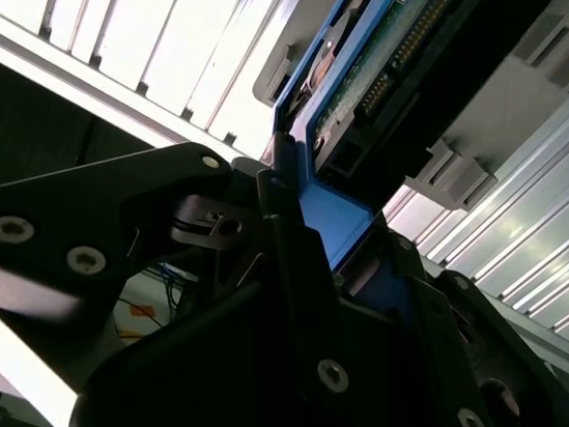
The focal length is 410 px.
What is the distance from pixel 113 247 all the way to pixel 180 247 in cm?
3.5

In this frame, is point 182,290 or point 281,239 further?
point 182,290

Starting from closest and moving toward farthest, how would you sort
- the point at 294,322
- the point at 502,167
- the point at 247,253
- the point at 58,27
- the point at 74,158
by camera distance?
1. the point at 294,322
2. the point at 247,253
3. the point at 58,27
4. the point at 502,167
5. the point at 74,158

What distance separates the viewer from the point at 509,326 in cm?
11.0

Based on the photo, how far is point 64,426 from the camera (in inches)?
2.50

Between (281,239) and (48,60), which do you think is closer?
(281,239)

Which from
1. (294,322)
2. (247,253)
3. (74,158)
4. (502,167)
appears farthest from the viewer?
(74,158)

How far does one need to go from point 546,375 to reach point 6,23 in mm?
387

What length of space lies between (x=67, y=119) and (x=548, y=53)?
1.271 m

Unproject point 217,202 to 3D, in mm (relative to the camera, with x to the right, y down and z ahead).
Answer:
(-17, -3, 106)

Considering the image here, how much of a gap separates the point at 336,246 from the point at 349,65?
0.065 m

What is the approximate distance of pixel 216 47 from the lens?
30.6 cm

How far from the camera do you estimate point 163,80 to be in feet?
1.058

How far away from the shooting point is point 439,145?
0.318m

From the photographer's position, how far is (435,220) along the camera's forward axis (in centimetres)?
37.6

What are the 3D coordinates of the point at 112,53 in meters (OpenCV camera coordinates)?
(-0.133, -0.124, 0.313)

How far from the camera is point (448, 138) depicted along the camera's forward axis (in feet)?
1.060

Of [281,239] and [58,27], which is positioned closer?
[281,239]

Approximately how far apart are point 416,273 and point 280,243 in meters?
0.047

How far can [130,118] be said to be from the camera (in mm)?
339

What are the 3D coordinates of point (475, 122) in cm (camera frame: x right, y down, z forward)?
(14.8, -7.1, 31.6)

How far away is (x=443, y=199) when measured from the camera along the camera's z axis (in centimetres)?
35.1
